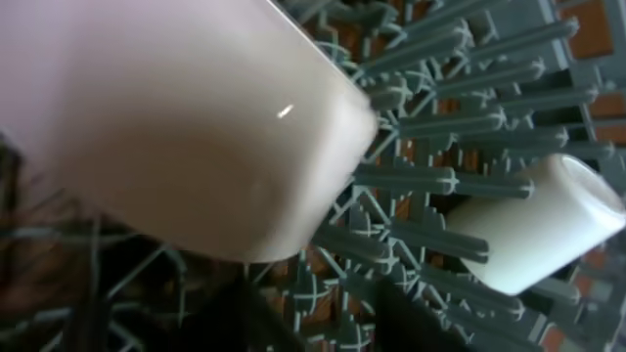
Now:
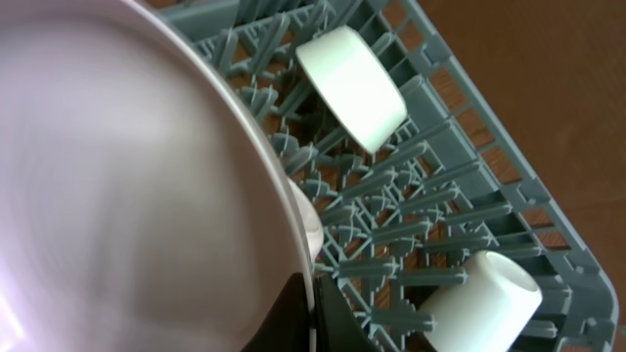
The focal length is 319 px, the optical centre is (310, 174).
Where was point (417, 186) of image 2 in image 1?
[459, 59]
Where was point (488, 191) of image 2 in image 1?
[552, 70]
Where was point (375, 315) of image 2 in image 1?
[395, 228]
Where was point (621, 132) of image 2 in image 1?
out of view
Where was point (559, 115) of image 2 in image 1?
out of view
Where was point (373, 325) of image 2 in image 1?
[391, 238]
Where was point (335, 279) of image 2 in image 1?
[348, 185]
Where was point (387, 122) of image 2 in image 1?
out of view
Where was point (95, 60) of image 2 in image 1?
out of view
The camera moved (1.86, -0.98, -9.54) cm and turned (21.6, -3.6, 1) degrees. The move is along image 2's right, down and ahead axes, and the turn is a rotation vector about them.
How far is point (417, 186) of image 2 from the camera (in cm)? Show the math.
Same point in image 1: (459, 59)
Lens distortion: small
Corrected for the turn = (459, 59) rotated by (-21.6, 3.6, -1) degrees = (473, 180)
Shift in x = 473 - 417 = 56 px
Pixels from centre = 473 - 310 = 163 px
Depth = (focal length × move right - pixels from centre × move ahead) / shift = (319 × 1.86 - 163 × (-9.54)) / 56 = (593.34 - (-1555.02)) / 56 = 2148.36 / 56 = 38.4 cm
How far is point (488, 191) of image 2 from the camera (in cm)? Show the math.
Same point in image 1: (552, 70)
Lens distortion: small
Corrected for the turn = (552, 70) rotated by (-21.6, 3.6, -1) degrees = (571, 187)
Shift in x = 571 - 488 = 83 px
Pixels from centre = 571 - 310 = 261 px
Depth = (focal length × move right - pixels from centre × move ahead) / shift = (319 × 1.86 - 261 × (-9.54)) / 83 = (593.34 - (-2489.94)) / 83 = 3083.28 / 83 = 37.1 cm
